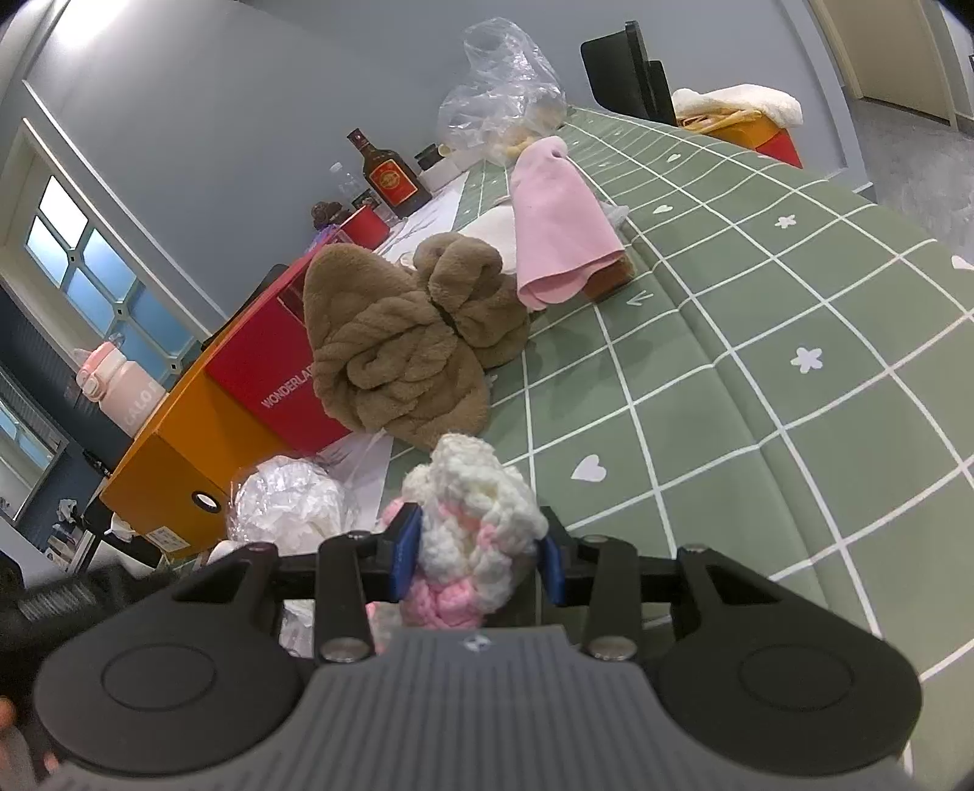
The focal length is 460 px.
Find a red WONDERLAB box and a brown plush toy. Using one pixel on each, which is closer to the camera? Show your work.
Red WONDERLAB box: at (262, 364), depth ≈ 29.9 cm
Brown plush toy: at (397, 364), depth ≈ 23.3 cm
Depths: 23.3 < 29.9
Closer to the camera: brown plush toy
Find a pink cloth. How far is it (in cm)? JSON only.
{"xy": [563, 232], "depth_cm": 19.4}
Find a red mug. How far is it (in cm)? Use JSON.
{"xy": [366, 229], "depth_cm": 89.9}
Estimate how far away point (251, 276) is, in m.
1.25
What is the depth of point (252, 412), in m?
0.33
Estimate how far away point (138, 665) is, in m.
0.04
